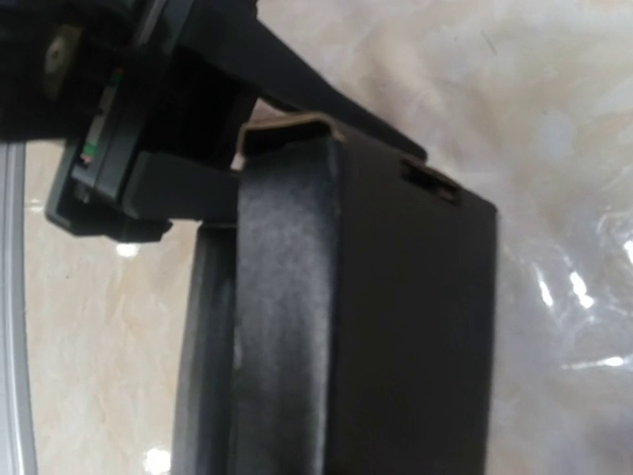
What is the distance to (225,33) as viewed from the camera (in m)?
0.133

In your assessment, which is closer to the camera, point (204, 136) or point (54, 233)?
point (204, 136)

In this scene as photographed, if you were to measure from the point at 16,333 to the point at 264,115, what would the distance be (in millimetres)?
254

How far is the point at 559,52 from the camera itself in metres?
0.153

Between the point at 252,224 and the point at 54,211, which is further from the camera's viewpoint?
the point at 54,211

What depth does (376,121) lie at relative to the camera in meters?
0.144

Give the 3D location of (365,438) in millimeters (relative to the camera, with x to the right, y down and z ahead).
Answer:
(10, 39, 93)

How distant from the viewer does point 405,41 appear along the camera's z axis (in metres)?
0.190

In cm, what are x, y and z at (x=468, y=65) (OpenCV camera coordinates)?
(5.6, -6.2, 17.2)

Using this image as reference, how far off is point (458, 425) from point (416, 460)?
0.021 metres

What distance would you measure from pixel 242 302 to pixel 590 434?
103mm

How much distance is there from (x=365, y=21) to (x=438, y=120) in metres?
0.063

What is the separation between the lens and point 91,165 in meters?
0.141

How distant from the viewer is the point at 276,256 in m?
0.100

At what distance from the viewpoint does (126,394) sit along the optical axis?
9.58 inches

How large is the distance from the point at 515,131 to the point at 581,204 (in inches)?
1.30

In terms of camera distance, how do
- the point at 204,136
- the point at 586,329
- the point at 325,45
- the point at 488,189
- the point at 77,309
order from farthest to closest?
the point at 77,309
the point at 325,45
the point at 204,136
the point at 488,189
the point at 586,329

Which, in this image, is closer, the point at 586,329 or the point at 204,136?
the point at 586,329

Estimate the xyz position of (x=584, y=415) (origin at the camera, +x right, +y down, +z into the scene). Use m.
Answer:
(0.076, 0.049, 0.127)

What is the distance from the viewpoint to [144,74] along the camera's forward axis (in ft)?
0.445

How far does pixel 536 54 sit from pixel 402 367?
0.119 meters

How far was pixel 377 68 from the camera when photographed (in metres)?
0.195

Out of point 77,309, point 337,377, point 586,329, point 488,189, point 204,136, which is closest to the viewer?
point 337,377
